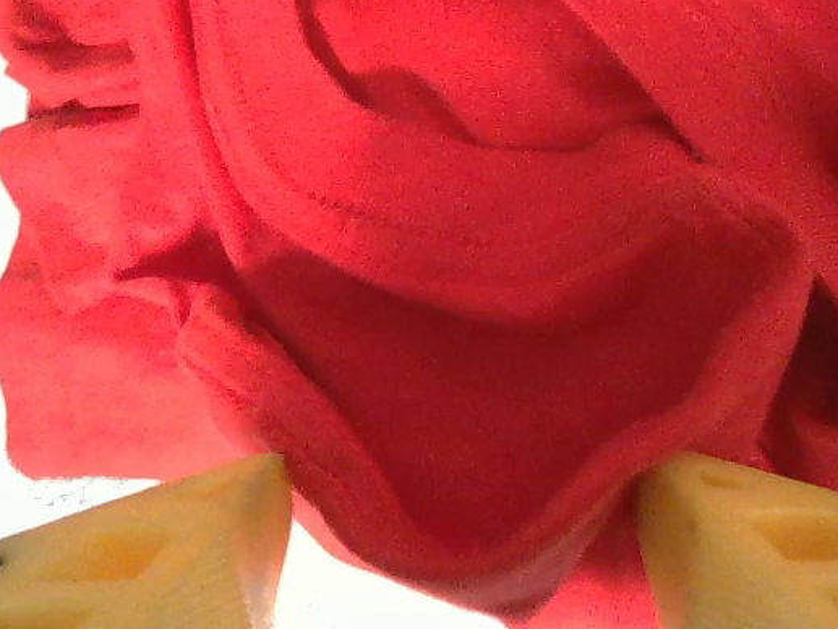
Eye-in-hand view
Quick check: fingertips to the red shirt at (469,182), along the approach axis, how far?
3.9 centimetres.
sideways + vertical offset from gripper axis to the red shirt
0.1 centimetres to the right / 3.2 centimetres up.
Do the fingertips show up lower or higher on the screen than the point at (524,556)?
Higher.
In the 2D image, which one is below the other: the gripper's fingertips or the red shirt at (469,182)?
The gripper's fingertips.
